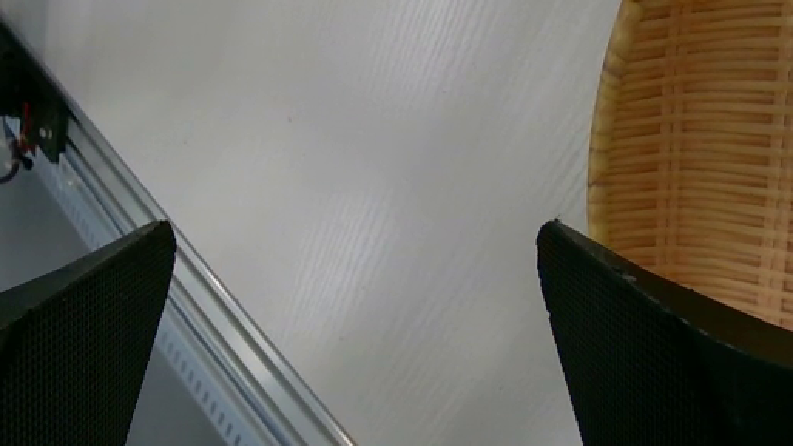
Operator: Does the woven tray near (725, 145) appear on the left or right relative to the tool tip?
Robot: right
Operator: Still short of the woven tray after the jaws advance 10 cm straight ahead? (Y/N)
Robot: N.
